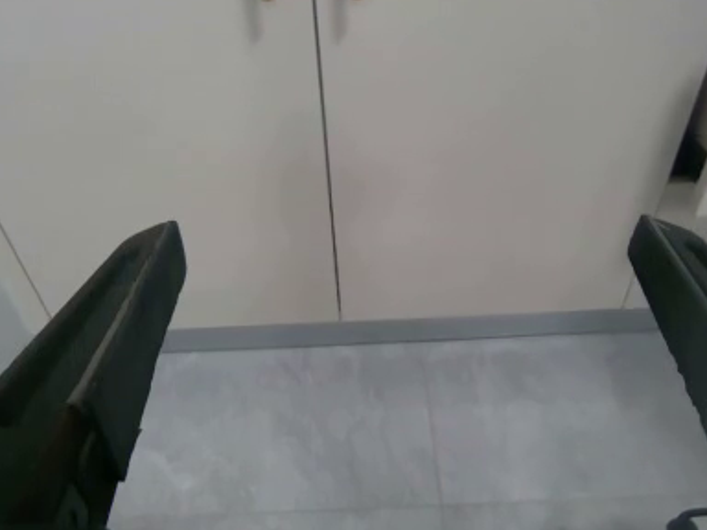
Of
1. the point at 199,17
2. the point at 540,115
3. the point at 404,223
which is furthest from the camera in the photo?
the point at 404,223

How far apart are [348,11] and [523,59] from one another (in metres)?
0.179

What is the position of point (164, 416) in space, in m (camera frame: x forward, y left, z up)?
(0.843, 0.264, -0.213)

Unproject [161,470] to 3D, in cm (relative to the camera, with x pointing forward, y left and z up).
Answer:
(78.3, 25.0, -26.7)

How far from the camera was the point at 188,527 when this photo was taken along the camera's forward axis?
73.0cm

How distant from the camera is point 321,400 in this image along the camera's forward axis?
861 millimetres

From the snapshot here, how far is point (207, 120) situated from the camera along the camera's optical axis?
0.615 metres

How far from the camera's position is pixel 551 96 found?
2.025ft

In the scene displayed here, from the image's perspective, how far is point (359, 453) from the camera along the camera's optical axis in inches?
31.47

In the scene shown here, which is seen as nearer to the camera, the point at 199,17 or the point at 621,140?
the point at 199,17

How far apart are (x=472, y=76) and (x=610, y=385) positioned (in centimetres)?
51.7

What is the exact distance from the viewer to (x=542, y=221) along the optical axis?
727 mm

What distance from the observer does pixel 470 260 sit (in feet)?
2.511

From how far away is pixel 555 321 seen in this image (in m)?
0.914

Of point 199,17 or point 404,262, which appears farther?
point 404,262

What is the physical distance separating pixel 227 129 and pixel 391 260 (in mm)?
262

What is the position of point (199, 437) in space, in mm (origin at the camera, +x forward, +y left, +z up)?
(818, 209, -234)

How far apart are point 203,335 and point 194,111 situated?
40.2 centimetres

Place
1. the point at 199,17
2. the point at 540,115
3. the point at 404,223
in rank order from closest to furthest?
the point at 199,17, the point at 540,115, the point at 404,223

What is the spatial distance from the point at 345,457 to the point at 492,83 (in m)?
0.502

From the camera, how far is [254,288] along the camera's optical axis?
2.553 feet

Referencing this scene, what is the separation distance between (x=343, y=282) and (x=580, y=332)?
40.3 cm
